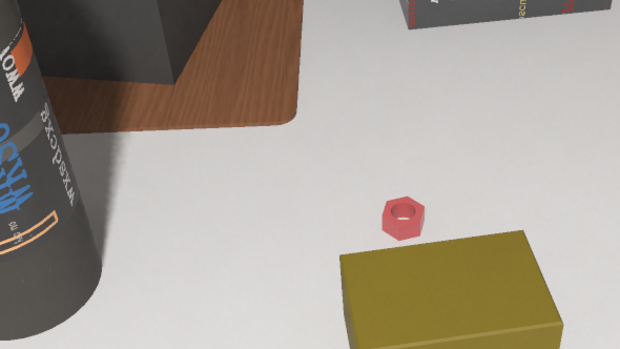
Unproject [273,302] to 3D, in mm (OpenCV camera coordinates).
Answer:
(-14, 49, 335)

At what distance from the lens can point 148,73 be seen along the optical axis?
444 millimetres

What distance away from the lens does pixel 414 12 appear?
46.5 cm

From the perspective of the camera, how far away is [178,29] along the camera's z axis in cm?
44.4

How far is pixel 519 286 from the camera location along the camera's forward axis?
0.942ft

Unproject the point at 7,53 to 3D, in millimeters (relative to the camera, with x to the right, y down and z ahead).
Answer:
(-94, -38, 270)

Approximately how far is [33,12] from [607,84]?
0.288 m

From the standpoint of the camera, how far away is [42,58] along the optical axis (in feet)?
1.484

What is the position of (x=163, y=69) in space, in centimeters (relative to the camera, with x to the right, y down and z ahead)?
(-7.4, -5.3, 44.0)

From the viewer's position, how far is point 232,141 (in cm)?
41.1

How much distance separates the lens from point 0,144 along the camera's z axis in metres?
0.280

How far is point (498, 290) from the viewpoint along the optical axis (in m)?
0.286

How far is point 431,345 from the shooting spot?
10.79 inches
